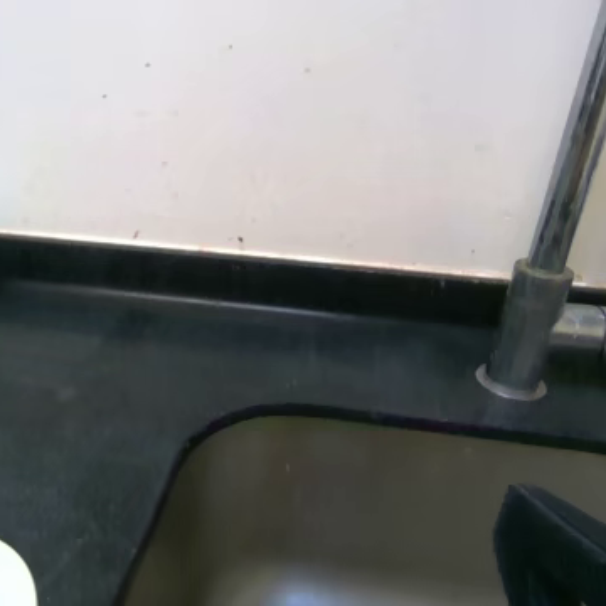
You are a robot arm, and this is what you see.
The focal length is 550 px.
Prompt: Between saying the tap is on the photo's right and saying it is on the photo's left, which is the mistake, the second or the first?
Response: the second

Prompt: Does dragging the tap leftward take it away from the middle of the image?
Response: no

